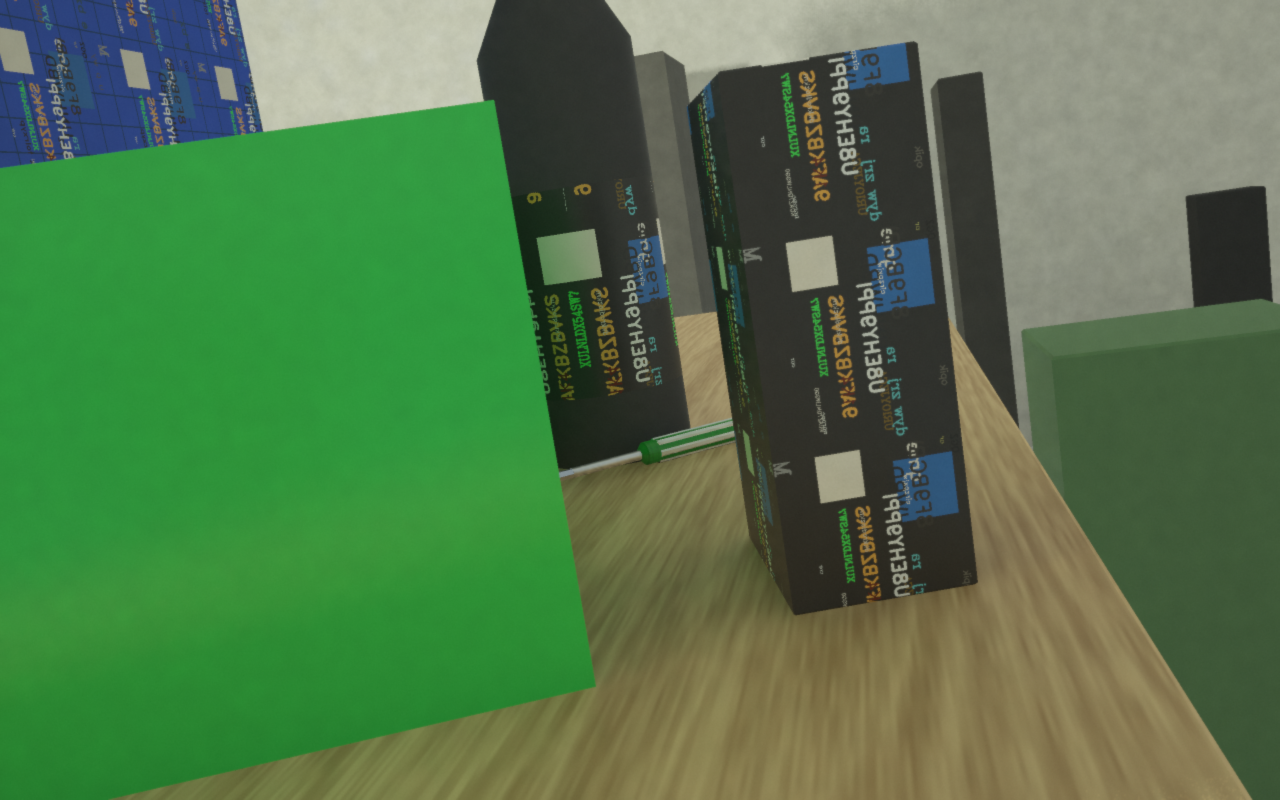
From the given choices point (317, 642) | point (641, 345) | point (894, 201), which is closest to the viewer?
point (317, 642)

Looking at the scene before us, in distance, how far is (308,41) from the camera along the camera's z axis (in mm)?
3825

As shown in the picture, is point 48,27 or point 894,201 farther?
point 48,27

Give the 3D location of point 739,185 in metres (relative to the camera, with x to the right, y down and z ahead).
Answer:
(0.030, -0.065, 0.331)

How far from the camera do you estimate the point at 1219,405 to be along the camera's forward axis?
1.45 meters

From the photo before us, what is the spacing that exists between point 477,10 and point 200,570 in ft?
12.36

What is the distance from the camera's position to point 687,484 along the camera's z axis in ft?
1.79

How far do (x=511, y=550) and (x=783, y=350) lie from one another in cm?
10.3

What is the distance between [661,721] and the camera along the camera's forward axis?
0.968 ft

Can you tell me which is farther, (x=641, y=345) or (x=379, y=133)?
(x=641, y=345)

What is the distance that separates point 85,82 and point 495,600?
108.3 centimetres

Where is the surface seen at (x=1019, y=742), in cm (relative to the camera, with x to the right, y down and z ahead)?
(8.8, 8.0, 25.6)

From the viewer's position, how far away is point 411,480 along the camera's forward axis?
12.03 inches

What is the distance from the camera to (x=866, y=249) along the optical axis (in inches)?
13.24

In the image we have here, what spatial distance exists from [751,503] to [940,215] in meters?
3.60

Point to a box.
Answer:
(835, 325)

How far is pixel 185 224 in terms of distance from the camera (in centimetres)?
28.6

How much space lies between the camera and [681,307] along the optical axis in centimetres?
318.6
